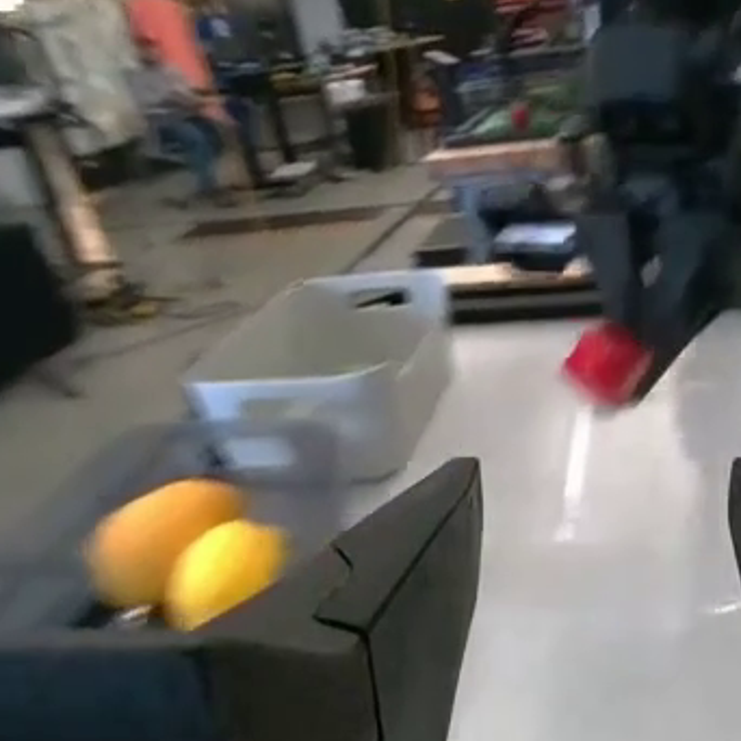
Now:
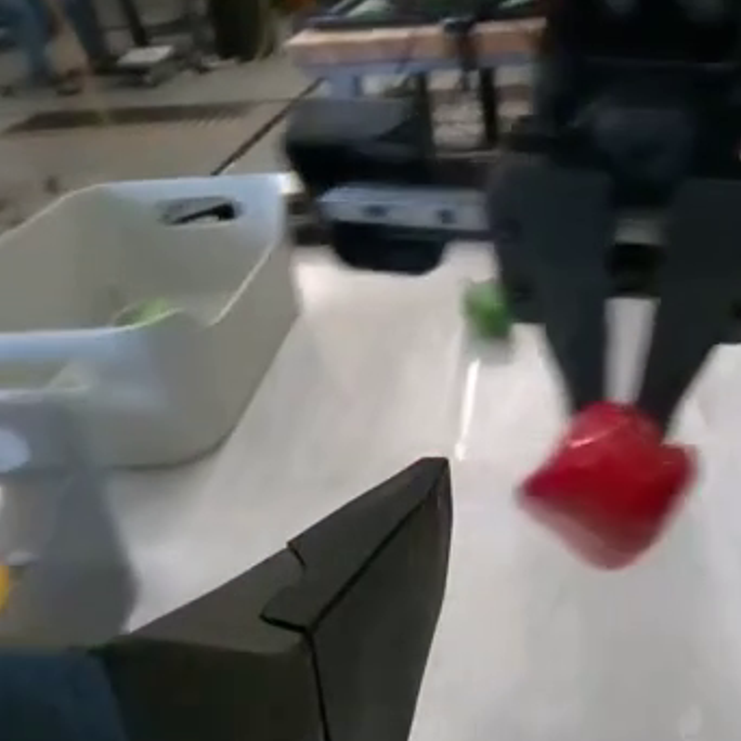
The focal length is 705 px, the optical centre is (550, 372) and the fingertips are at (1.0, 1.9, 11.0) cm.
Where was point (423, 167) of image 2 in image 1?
[554, 261]
